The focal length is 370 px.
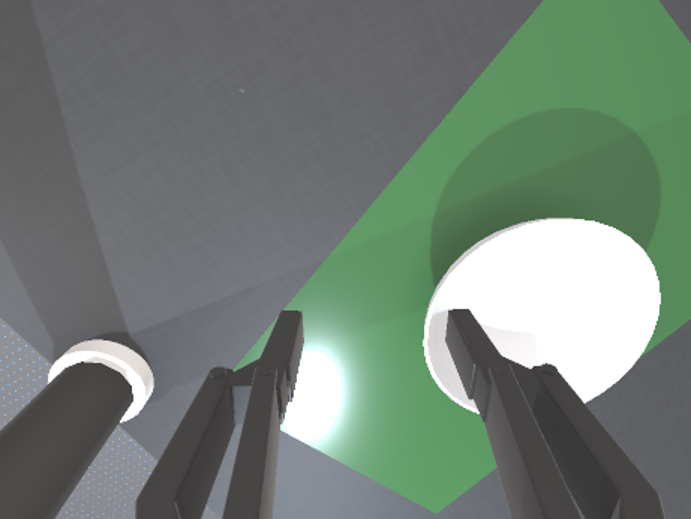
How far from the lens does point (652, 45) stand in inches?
10.56

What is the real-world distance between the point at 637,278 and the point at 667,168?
0.325ft

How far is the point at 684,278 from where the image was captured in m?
0.346

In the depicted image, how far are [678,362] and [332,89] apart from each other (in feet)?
1.469

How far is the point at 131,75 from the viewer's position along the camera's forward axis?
274 millimetres

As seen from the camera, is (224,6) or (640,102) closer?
(224,6)

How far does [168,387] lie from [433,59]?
394mm

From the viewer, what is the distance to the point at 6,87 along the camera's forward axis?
276 millimetres

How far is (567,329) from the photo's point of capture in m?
0.351

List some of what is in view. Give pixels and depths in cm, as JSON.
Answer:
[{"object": "bowl", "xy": [550, 303], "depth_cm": 35.0}]

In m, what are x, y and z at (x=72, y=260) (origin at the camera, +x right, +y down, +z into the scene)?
(-0.241, 0.001, 0.331)

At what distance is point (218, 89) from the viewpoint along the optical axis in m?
0.278

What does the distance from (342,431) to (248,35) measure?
1.280ft

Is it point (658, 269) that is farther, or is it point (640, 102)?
point (658, 269)

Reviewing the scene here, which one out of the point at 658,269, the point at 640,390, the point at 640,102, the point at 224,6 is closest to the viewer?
the point at 224,6

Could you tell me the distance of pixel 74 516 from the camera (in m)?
1.682

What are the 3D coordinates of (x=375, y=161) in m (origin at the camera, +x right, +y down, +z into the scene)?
(0.025, -0.080, 0.300)

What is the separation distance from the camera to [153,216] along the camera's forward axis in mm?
316
